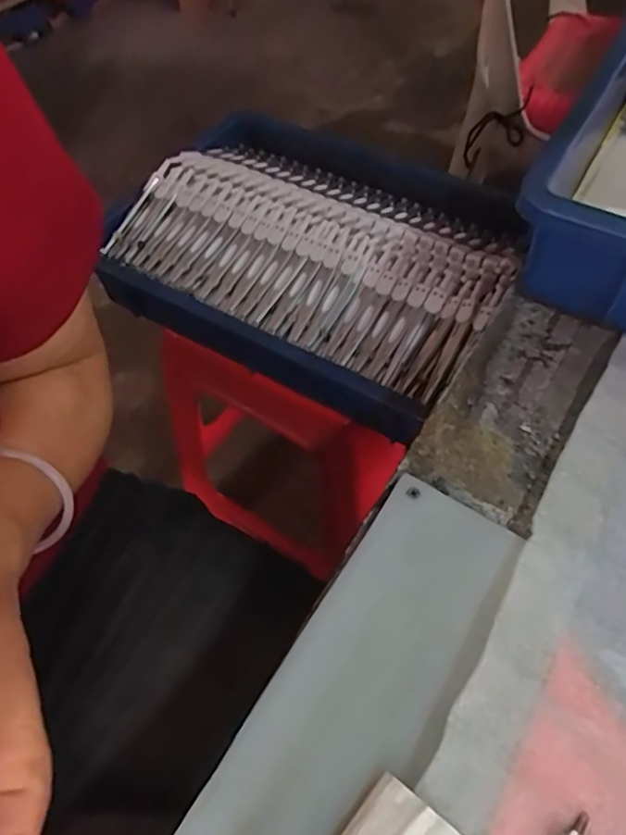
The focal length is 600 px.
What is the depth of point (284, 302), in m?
0.552
